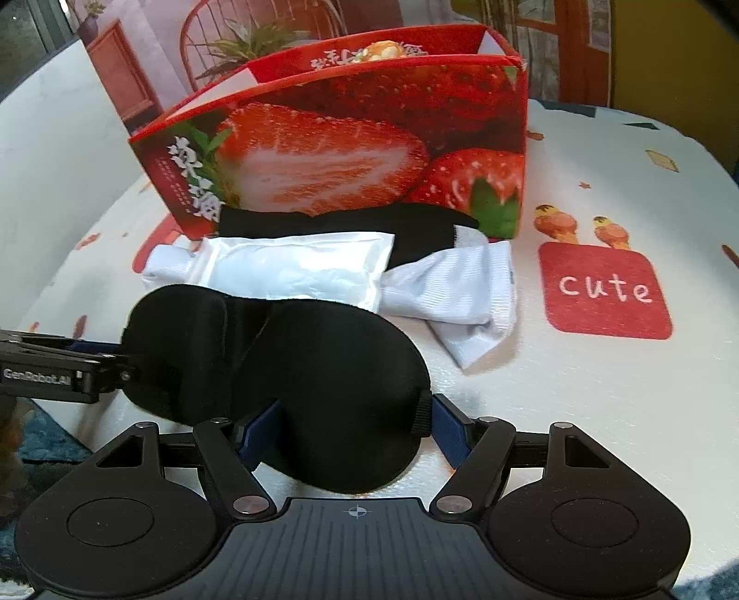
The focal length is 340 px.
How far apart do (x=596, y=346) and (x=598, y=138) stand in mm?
319

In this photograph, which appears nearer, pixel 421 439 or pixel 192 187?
pixel 421 439

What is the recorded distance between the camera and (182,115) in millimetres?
202

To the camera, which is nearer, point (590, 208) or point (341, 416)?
point (341, 416)

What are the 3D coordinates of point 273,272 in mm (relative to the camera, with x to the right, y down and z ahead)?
(-50, -31, 214)

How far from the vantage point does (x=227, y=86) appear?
32.6cm

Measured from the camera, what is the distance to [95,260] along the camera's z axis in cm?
39.2

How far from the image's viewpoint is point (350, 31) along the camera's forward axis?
1.617 ft

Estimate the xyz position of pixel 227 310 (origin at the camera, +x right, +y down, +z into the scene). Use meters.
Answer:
(-0.068, -0.006, 0.181)

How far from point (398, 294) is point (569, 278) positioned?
118 millimetres

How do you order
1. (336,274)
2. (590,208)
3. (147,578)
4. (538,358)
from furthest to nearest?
(590,208), (336,274), (538,358), (147,578)

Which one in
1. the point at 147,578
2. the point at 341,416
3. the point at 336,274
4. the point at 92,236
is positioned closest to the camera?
the point at 147,578

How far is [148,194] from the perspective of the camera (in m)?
0.474

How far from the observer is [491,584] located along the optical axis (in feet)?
0.118

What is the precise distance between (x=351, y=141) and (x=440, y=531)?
0.211 metres

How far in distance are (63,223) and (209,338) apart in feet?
4.136

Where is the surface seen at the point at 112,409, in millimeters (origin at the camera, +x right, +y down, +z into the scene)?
(-193, 71, 221)

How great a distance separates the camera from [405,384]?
15.1 cm

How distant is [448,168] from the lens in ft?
0.641

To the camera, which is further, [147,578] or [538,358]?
[538,358]

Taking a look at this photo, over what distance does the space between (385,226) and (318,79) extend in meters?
0.106

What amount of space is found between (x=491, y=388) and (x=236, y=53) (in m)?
0.820

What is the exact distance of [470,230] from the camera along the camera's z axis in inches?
8.14
